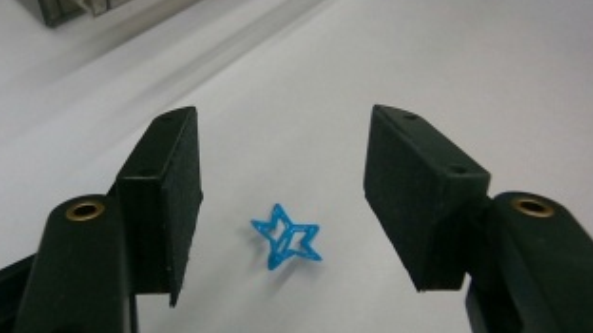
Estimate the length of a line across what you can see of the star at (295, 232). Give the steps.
Real size: about 2.2 cm
Endpoints: (265, 238), (318, 229)
Size in the image = sqrt((318 - 265)^2 + (238 - 229)^2) = 54 px
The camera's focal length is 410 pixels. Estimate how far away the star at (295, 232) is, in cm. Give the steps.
Depth = focal length * real size / size in the image = 410 * 2.2 / 54 = 16.7 cm
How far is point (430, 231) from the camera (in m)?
0.077
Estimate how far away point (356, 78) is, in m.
0.223
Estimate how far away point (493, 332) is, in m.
0.067
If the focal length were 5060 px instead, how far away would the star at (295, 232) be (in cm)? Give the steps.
Depth = focal length * real size / size in the image = 5060 * 2.2 / 54 = 206.1 cm
